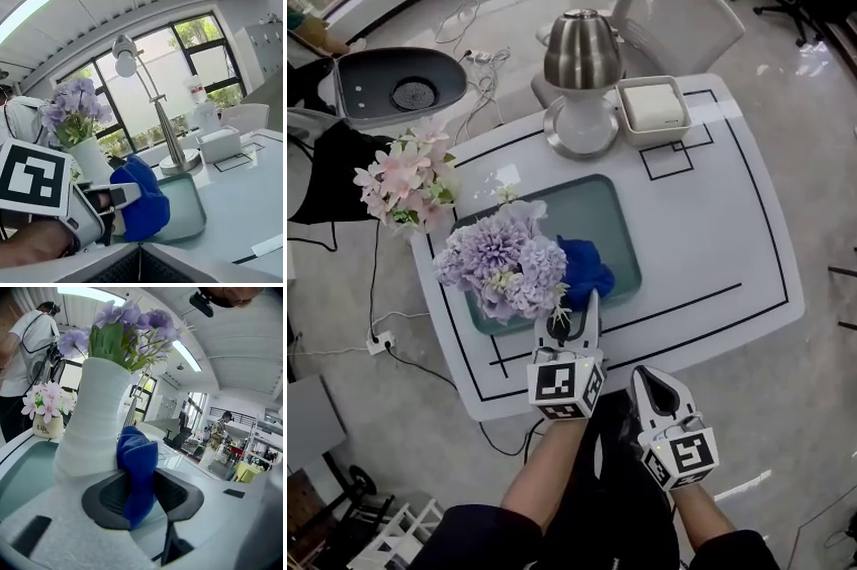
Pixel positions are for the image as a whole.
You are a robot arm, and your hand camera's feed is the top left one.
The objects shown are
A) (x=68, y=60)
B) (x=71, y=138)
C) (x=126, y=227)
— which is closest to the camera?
(x=126, y=227)

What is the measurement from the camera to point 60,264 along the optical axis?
5.9 centimetres

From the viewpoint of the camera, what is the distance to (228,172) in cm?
35.2

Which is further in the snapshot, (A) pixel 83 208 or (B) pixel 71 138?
(B) pixel 71 138

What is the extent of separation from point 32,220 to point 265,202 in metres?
0.33

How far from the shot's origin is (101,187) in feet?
0.54

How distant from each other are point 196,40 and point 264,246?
355.1cm

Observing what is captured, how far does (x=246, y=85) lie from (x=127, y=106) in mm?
2448

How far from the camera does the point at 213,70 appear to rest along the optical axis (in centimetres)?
286.2

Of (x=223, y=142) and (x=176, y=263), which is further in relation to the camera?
(x=223, y=142)

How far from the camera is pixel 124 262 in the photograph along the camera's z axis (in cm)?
7.4

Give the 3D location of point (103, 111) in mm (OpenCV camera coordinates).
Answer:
(-75, -61, 305)

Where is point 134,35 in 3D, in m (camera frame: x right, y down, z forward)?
(-0.151, -2.097, 2.829)

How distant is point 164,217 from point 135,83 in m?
3.13

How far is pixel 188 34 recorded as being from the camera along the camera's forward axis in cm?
278.1

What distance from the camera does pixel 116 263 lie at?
0.224 ft

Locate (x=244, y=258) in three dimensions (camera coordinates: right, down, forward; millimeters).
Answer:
(131, 141, 134)

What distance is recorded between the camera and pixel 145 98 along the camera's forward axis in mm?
3091

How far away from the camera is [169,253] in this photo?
2.97 inches

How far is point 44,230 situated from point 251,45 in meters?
3.20

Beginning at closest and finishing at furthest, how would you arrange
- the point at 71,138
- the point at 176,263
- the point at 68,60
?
the point at 176,263, the point at 71,138, the point at 68,60

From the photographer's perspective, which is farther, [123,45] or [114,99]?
[114,99]

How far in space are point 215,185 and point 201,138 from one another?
0.22m
